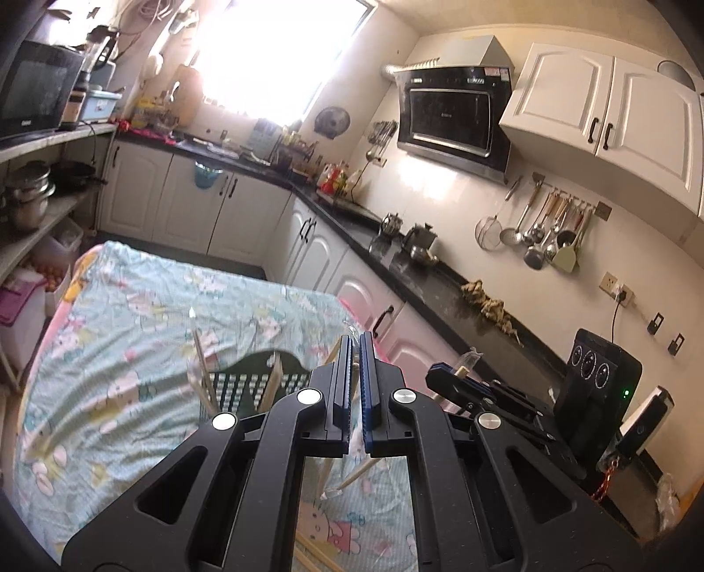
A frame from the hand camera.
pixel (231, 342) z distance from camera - 495 millimeters.
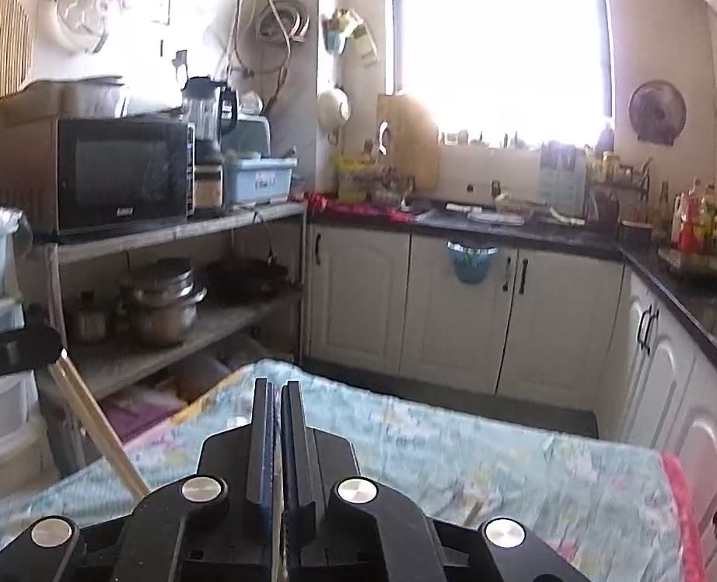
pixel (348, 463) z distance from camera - 93 millimeters.
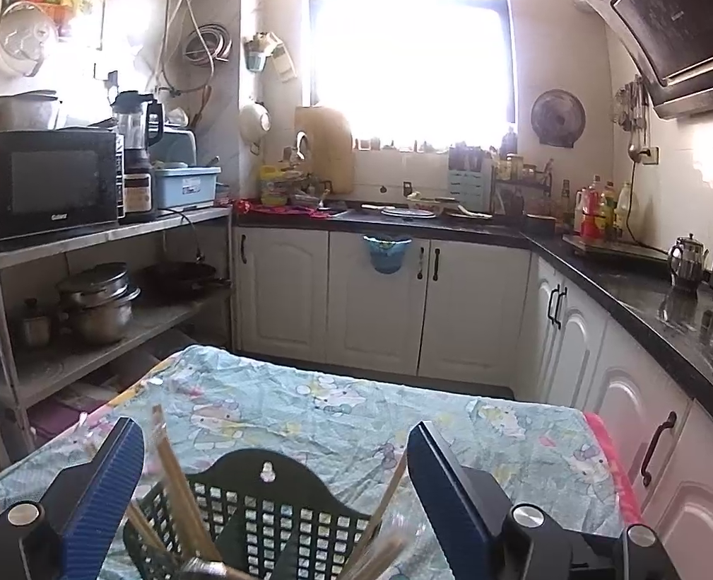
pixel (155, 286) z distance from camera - 1659 millimeters.
